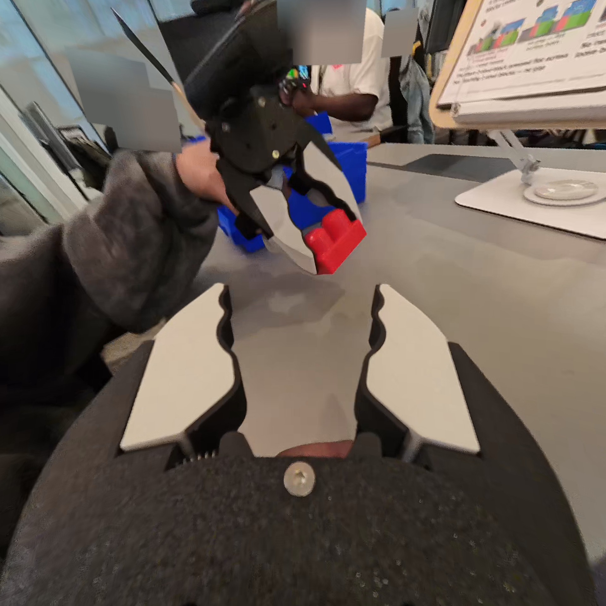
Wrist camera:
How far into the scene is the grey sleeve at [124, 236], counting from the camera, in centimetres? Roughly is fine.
Depth: 28cm.
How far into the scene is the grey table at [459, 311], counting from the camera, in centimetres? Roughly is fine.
Depth: 25cm.
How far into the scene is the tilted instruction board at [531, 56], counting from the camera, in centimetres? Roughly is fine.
Depth: 27cm.
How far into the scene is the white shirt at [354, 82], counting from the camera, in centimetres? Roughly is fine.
Depth: 110cm.
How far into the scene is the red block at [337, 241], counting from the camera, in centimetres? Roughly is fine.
Depth: 24cm.
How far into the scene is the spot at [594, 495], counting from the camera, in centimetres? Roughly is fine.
Depth: 14cm.
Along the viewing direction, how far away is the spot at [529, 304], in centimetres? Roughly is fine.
Close to 24cm.
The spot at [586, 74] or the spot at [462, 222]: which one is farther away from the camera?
It would be the spot at [462, 222].
